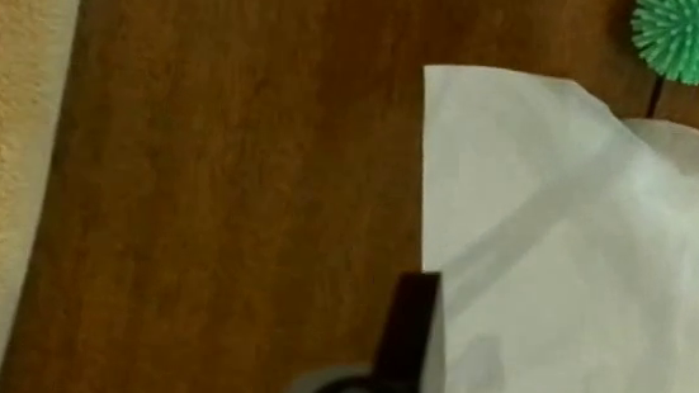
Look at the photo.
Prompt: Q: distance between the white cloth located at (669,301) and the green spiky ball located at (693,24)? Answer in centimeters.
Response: The distance is about 10.5 cm.

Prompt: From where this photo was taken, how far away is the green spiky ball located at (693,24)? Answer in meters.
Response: I'd estimate 0.280 m.

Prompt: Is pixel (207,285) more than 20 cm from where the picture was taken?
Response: Yes.

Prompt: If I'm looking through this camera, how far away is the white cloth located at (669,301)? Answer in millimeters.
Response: That's 327 mm.

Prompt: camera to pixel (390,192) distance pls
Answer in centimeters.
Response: 32.5 cm.

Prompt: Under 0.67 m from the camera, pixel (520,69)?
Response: Yes.

